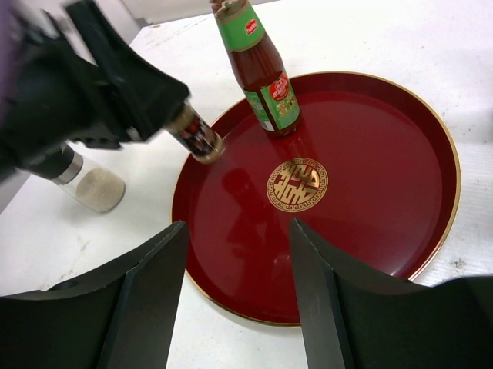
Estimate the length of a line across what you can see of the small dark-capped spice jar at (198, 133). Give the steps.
Actual span ≈ 3.4 cm
Endpoints: (185, 146), (207, 125)
Apparent span = sqrt((207 - 185)^2 + (146 - 125)^2) = 30 px
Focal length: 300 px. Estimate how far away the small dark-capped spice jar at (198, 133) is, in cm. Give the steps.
Depth = focal length * actual span / apparent span = 300 * 3.4 / 30 = 34.0 cm
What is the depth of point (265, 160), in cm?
37.5
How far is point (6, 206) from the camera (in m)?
0.615
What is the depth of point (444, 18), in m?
0.379
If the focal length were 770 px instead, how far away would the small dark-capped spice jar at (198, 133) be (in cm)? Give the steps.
Depth = focal length * actual span / apparent span = 770 * 3.4 / 30 = 87.3 cm
